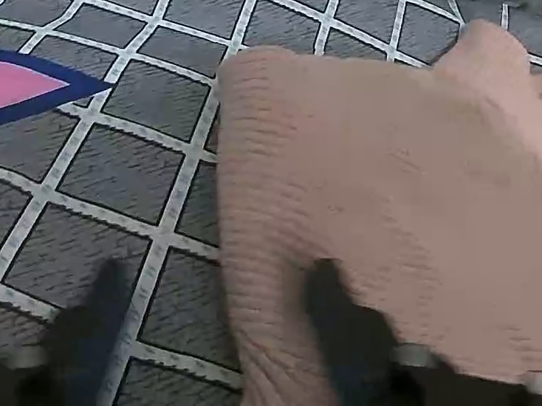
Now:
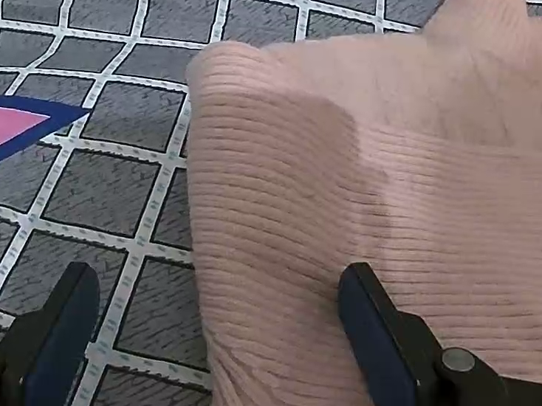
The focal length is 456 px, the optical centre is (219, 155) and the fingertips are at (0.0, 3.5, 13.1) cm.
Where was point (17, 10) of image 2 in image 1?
out of view
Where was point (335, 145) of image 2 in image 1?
[359, 165]
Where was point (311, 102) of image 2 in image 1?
[338, 120]
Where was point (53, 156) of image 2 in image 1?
[71, 127]
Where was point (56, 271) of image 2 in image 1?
[75, 251]
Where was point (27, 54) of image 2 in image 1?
[43, 13]
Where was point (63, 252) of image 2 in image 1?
[81, 231]
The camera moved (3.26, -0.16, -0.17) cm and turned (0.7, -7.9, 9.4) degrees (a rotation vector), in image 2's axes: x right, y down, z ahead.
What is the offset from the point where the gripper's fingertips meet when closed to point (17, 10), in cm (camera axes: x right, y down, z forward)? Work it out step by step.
Match in image 1: out of view, so can't triangulate
Estimated depth ≈ 23.4 cm
Right of the camera ≈ -11.6 cm
Down from the camera ≈ -8.3 cm
From the fingertips = (right, down, depth) − fingertips = (-11.6, -8.3, 23.4) − (0.0, 3.5, 13.1) = (-11.6, -11.8, 10.3) cm
If I closed now, would that point be between the fingertips? no
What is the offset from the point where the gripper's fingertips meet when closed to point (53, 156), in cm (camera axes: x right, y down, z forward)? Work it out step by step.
Match in image 1: (71, 127)
Lens distortion: small
Without the rotation = (71, 127) rotated by (-0.7, 7.9, -9.4) degrees = (136, 152)
Disparity in x = 136 − 53 = 83 px
Pixels from centre = 136 − 219 = -83 px
Depth = (focal length × move right − pixels from centre × move ahead) / disparity = (456 × 3.26 − (-83) × (-0.17)) / 83 = (1486.56 − 14.11) / 83 = 1472.45 / 83 = 17.7 cm
Right of the camera ≈ -6.8 cm
Down from the camera ≈ 0.1 cm
From the fingertips = (right, down, depth) − fingertips = (-6.8, 0.1, 17.7) − (0.0, 3.5, 13.1) = (-6.8, -3.4, 4.6) cm
If I closed now, would that point be between the fingertips? no
